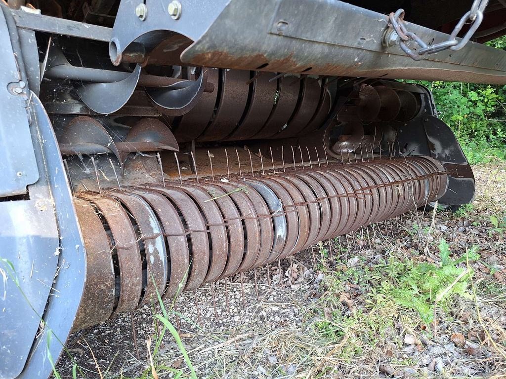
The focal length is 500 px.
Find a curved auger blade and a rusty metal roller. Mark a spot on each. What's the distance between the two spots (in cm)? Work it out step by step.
Curved auger blade: at (108, 93), depth ≈ 188.7 cm
Rusty metal roller: at (233, 224), depth ≈ 193.0 cm
Gap in the image plane ≈ 68.2 cm
Depth gap = 193.0 − 188.7 = 4.3 cm
Total distance = √(gap in the image plane² + depth gap²) = √(68.2² + 4.3²) = 68.3 cm
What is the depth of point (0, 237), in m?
1.499
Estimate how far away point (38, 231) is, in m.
1.506
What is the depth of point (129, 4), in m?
1.443
